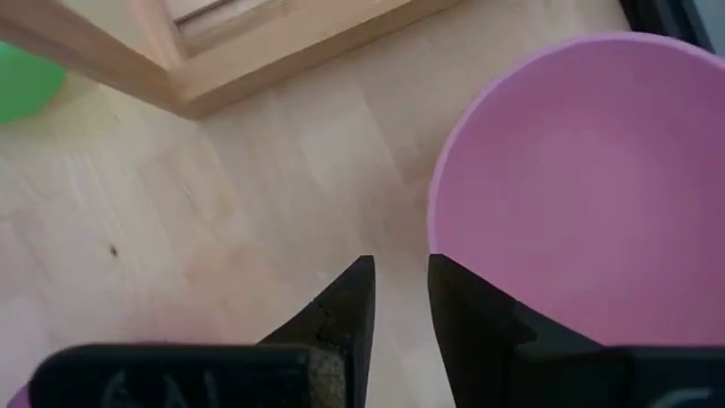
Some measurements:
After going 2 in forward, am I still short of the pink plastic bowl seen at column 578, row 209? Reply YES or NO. YES
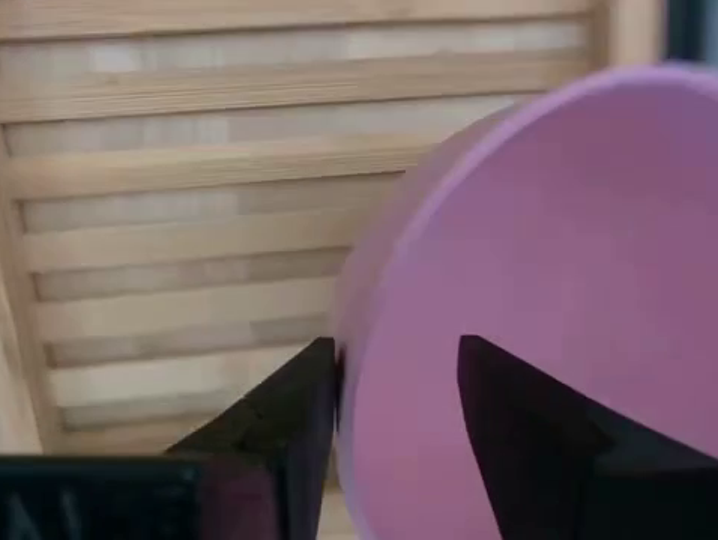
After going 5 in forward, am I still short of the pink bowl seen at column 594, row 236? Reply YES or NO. NO
